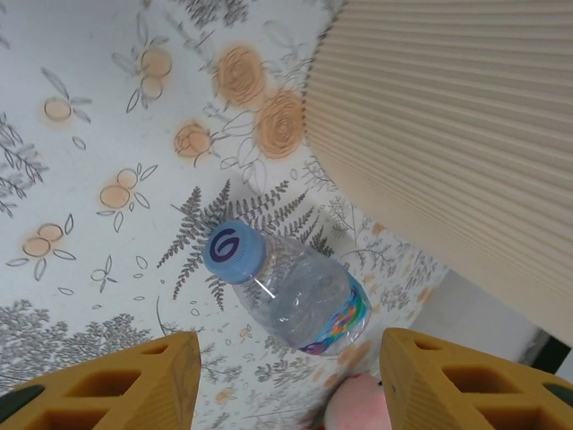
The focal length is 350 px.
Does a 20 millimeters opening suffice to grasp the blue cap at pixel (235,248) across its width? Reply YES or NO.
NO

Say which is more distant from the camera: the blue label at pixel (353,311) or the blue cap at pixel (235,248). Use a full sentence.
Looking at the blue label at pixel (353,311) and the blue cap at pixel (235,248), the one further back is the blue label.

